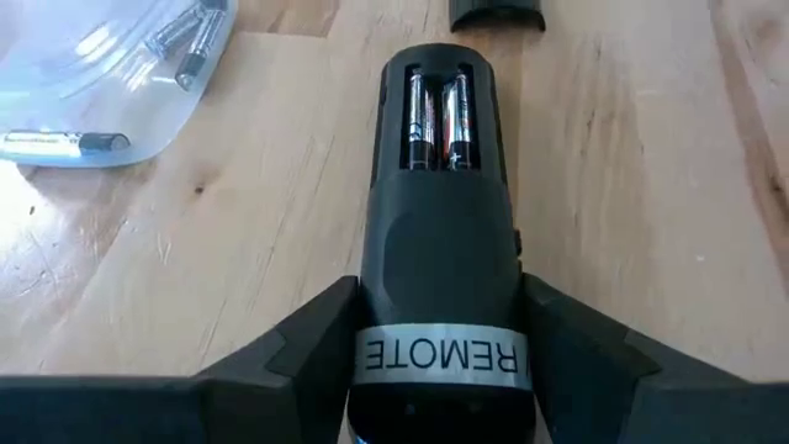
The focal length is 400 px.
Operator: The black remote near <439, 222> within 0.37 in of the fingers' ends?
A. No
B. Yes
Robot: A.
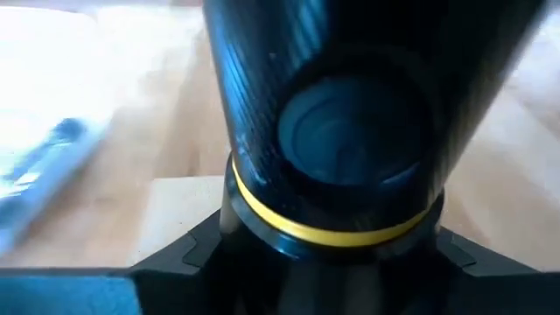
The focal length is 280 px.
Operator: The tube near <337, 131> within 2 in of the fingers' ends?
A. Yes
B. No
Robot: B.
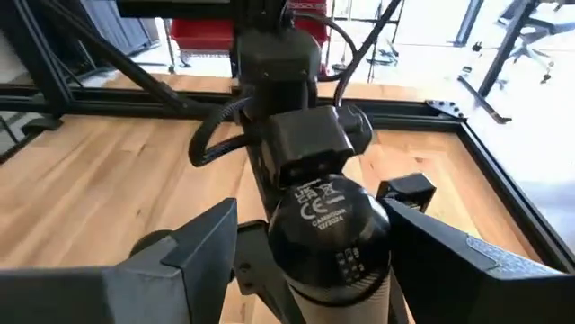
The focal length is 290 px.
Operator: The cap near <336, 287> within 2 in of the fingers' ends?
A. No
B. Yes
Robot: B.
